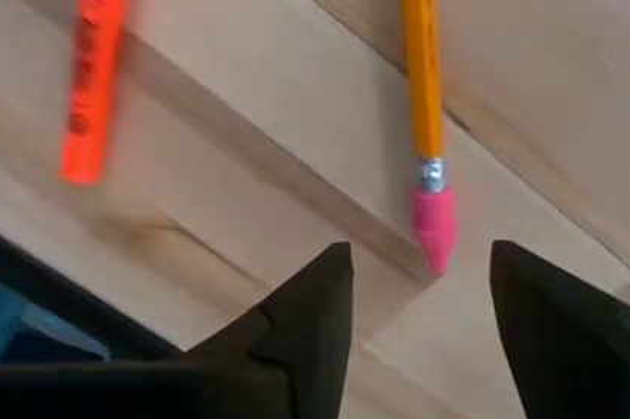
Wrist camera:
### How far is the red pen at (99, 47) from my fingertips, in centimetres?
That's about 9.7 centimetres.

